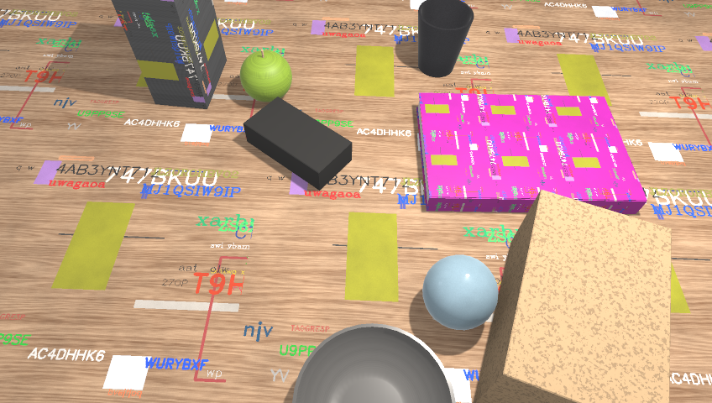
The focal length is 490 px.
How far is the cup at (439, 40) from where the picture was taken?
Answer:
0.598 metres
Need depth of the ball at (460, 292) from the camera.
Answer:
0.409 metres
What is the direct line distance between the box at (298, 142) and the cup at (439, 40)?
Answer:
0.219 metres
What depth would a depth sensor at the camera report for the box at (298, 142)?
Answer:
0.539 metres
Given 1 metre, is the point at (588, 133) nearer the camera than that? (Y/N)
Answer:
Y
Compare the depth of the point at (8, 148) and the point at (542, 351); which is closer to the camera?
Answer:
the point at (542, 351)
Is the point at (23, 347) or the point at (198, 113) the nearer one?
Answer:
the point at (23, 347)
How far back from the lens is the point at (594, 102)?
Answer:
0.598 metres
